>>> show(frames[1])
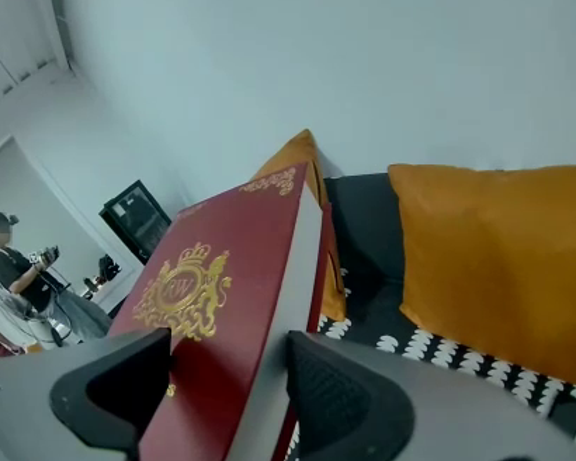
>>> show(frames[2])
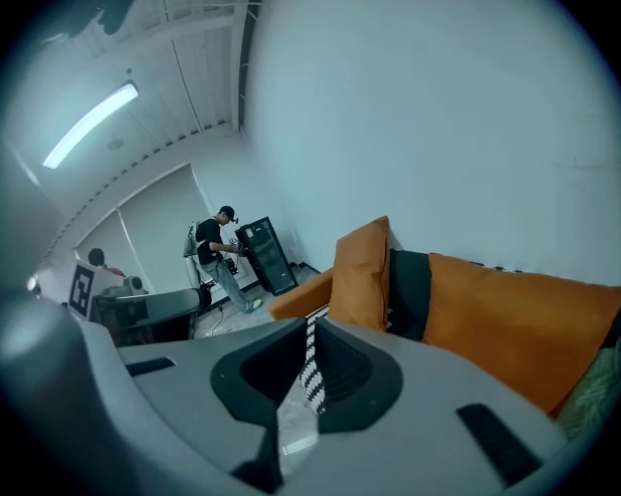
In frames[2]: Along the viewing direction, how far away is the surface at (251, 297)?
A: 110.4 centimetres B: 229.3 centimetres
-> B
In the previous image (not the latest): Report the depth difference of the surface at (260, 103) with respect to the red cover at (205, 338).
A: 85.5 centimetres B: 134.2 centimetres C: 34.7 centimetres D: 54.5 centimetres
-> D
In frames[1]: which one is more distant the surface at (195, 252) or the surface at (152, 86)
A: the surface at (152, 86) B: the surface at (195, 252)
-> A
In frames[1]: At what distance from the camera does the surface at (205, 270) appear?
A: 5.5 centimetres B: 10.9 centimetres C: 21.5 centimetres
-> B
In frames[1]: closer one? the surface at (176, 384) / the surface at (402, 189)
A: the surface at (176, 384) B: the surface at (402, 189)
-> A
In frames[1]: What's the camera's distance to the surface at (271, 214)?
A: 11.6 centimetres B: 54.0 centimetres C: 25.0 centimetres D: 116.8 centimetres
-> A
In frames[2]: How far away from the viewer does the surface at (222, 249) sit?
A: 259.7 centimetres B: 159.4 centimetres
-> B
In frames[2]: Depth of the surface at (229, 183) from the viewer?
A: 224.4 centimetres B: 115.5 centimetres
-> A
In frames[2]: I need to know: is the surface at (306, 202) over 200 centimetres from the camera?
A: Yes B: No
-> B
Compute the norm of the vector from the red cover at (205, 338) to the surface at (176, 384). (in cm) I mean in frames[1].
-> 2.7 centimetres
